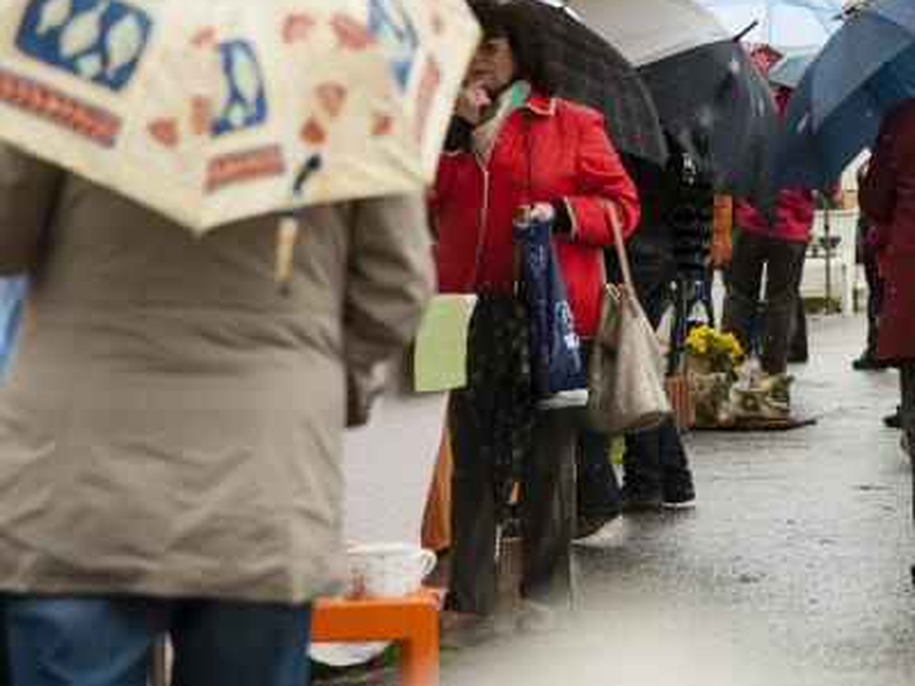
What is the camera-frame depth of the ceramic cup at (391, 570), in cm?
1236.7
